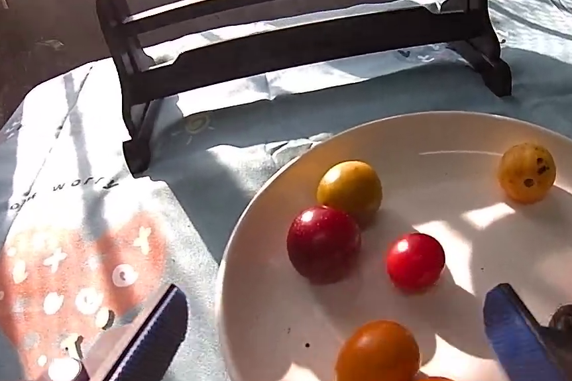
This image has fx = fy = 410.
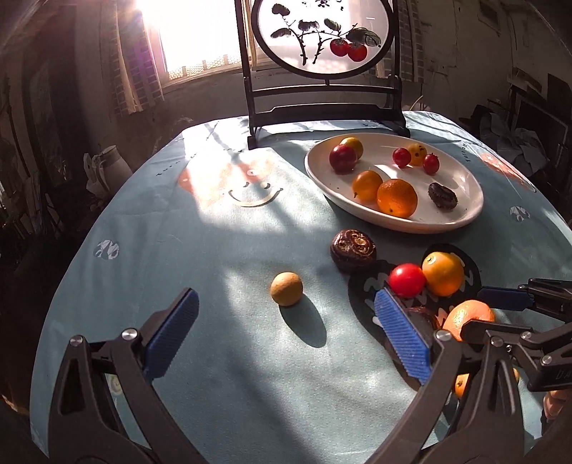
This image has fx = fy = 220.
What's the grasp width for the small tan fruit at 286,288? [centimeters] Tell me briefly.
Looks like 2.6 cm.
